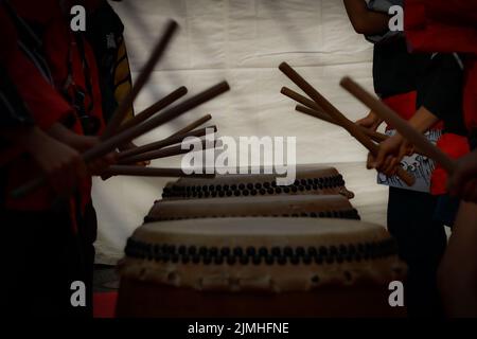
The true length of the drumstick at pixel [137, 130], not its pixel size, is 0.43 m.
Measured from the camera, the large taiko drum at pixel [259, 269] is 1.76 m away.
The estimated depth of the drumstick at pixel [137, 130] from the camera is 1.81 m.
